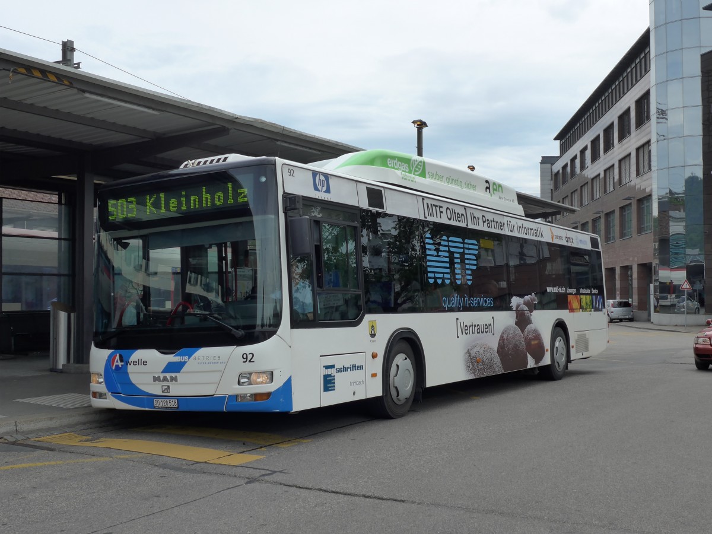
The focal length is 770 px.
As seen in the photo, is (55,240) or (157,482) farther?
(55,240)

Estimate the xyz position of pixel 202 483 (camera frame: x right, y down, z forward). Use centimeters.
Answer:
(-124, 175, 618)

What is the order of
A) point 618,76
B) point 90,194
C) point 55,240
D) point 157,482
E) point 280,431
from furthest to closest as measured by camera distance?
1. point 618,76
2. point 55,240
3. point 90,194
4. point 280,431
5. point 157,482

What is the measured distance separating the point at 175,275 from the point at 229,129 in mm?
4356

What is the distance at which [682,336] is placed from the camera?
36.9 m

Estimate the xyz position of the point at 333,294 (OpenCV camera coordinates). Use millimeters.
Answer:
(-248, 308, 8562)

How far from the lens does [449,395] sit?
12484 millimetres

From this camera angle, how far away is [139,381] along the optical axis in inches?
327

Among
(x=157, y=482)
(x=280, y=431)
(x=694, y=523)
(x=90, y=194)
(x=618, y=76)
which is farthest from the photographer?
(x=618, y=76)

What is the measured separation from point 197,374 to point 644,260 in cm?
5244

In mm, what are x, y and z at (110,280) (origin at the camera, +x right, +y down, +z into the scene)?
(-2806, 159, 8758)

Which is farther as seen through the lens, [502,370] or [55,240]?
[55,240]

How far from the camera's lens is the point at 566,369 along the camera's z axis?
51.2 feet

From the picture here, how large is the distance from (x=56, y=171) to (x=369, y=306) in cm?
829

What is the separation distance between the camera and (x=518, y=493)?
5.79 m

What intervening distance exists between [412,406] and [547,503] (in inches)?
221

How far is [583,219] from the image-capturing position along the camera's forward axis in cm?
7344

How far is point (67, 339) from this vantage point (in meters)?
14.6

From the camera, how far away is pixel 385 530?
4.86m

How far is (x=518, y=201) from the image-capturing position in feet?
53.9

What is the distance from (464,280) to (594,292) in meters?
6.21

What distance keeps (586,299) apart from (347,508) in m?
11.7

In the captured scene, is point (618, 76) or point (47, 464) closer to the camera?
point (47, 464)
